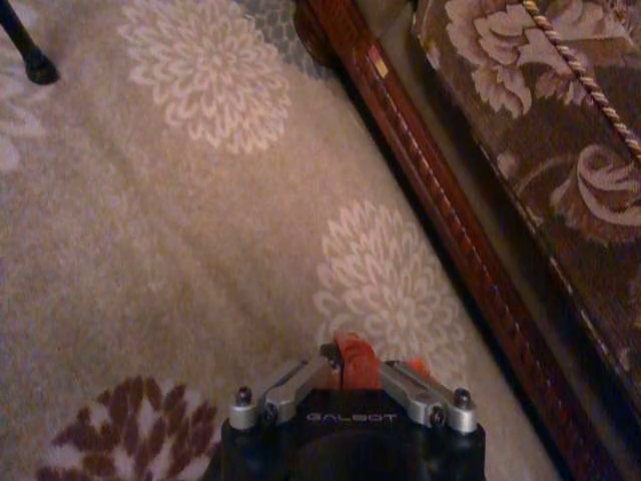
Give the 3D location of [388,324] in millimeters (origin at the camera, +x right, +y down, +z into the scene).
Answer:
(133, 125, 685)

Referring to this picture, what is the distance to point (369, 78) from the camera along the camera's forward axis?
2.408 feet

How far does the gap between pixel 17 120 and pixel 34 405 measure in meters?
0.27

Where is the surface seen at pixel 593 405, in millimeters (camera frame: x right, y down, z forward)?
(572, 256, 689)

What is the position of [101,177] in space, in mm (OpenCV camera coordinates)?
(-313, -70, 454)

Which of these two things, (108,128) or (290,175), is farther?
(290,175)

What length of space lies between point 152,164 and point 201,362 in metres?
0.24

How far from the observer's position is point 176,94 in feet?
1.86

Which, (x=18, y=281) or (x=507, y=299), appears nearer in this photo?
(x=18, y=281)

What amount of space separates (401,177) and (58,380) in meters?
0.76

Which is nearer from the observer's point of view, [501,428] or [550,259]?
[550,259]

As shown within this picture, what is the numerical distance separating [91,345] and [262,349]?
0.22m

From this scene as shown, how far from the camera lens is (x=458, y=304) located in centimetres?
85.2

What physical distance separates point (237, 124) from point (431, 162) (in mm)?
418

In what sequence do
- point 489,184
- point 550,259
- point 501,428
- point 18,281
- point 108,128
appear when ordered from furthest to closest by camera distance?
point 501,428 > point 489,184 > point 550,259 > point 108,128 > point 18,281

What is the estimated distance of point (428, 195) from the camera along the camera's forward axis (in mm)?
747

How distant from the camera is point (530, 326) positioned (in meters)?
0.71

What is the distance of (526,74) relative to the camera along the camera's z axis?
1.679 ft

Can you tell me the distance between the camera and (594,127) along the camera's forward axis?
1.611 feet

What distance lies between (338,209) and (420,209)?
28.7 cm

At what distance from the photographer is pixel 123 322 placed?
41.5 centimetres

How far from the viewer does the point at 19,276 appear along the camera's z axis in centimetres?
37.1

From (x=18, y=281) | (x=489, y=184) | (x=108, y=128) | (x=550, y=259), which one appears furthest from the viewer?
(x=489, y=184)
